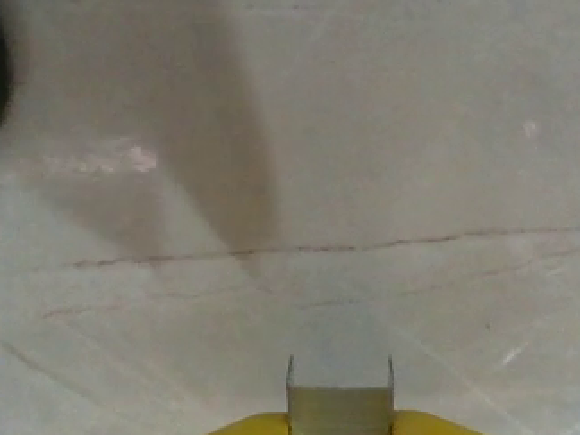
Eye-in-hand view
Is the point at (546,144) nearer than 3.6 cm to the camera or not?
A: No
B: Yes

A: No

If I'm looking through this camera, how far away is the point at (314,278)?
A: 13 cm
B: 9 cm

B: 9 cm

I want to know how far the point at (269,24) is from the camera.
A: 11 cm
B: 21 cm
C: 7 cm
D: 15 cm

C: 7 cm

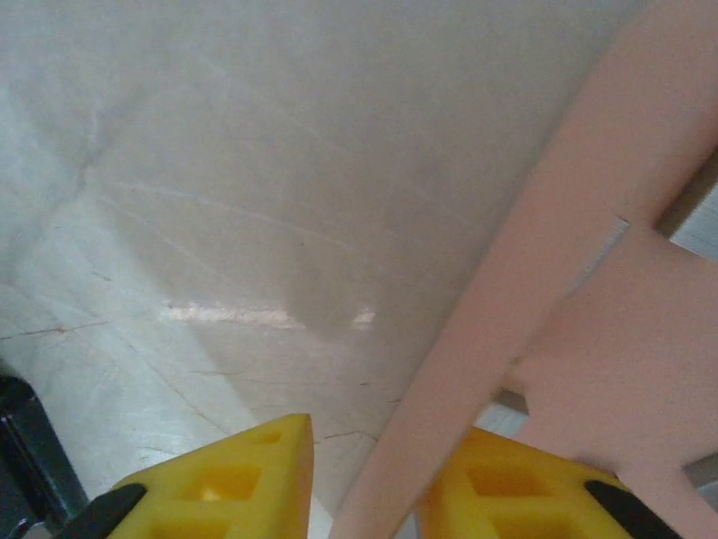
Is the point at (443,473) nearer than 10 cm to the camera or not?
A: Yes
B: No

A: Yes

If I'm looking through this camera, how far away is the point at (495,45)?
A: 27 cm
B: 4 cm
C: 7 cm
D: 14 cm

C: 7 cm

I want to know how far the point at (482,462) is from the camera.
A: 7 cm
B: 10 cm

A: 7 cm

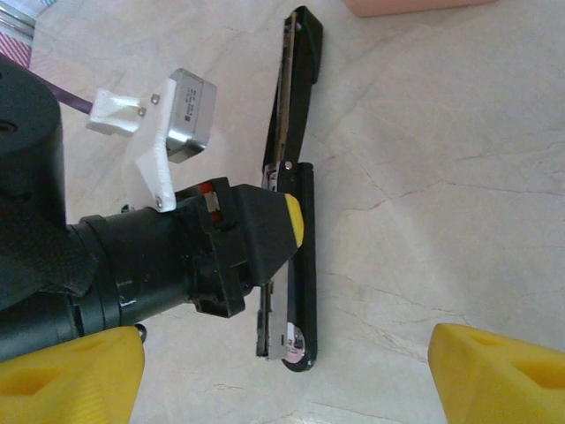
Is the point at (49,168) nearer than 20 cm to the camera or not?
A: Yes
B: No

A: Yes

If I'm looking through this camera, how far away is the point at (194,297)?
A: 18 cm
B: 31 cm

A: 18 cm

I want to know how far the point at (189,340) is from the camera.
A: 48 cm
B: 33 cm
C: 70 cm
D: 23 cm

B: 33 cm

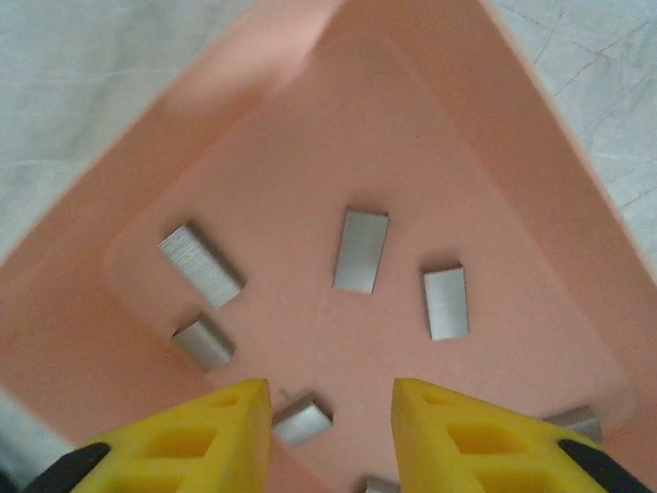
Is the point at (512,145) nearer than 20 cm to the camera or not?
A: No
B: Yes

B: Yes

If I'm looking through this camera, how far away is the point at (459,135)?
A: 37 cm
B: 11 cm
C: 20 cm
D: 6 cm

B: 11 cm

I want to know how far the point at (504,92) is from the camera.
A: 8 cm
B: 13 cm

A: 8 cm

